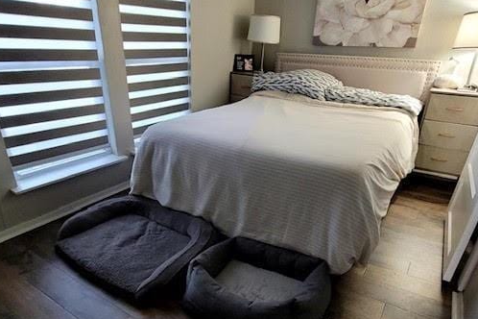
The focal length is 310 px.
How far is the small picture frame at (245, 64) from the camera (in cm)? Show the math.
Endpoints: (233, 63), (254, 63)
True size ≈ 25.5 cm
Apparent size = 254 - 233 = 21 px
Distance from the camera = focal length · true size / apparent size = 310 · 25.5 / 21 = 376.4 cm
